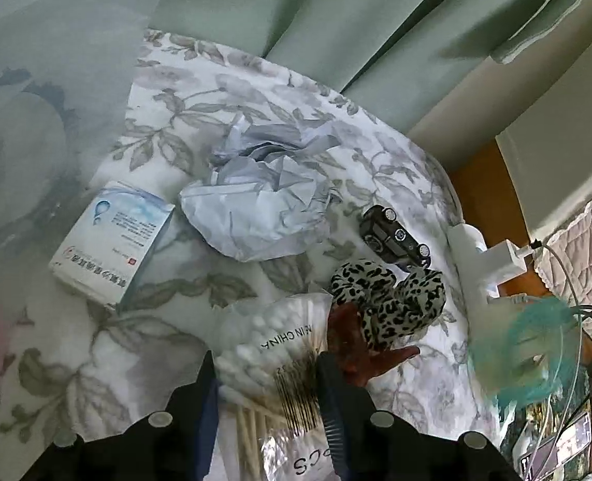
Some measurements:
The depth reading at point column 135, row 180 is 0.20 meters.
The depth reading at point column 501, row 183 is 0.37 meters.
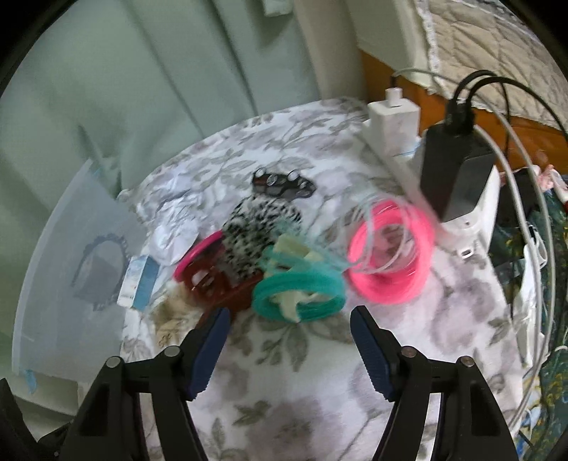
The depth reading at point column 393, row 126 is 0.15 meters.
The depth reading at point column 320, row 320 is 0.16 meters.
